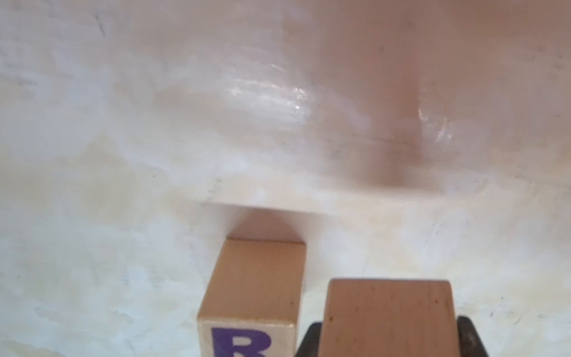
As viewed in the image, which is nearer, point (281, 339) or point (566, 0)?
point (566, 0)

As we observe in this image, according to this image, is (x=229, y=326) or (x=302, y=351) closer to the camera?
(x=302, y=351)

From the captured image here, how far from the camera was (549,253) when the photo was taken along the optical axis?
12.9 cm

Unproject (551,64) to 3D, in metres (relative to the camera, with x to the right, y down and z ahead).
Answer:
(0.073, -0.029, 0.088)

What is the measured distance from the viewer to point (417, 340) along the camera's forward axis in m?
0.079

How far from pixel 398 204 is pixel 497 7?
0.067 metres

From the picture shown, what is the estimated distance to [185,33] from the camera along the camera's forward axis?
0.104m

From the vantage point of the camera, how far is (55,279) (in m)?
0.172

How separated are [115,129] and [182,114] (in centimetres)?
2.1

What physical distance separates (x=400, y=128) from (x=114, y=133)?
3.35 inches

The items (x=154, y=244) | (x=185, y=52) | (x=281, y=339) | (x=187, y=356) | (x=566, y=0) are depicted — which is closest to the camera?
(x=566, y=0)

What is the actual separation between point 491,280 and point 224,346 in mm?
100

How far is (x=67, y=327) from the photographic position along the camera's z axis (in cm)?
19.0

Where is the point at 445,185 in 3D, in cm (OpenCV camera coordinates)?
(5.3, 0.3, 11.9)

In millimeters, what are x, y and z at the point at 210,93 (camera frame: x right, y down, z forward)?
(-20, -23, 113)

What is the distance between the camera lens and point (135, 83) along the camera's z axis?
11.5 centimetres

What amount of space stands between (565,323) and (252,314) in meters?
0.137

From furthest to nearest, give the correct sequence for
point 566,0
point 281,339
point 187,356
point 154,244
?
point 187,356
point 154,244
point 281,339
point 566,0

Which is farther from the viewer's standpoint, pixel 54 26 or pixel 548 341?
pixel 548 341

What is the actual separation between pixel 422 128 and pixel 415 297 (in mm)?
47

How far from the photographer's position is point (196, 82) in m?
0.111

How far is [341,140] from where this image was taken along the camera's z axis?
11.5 centimetres

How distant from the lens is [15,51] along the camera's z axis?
0.379 feet
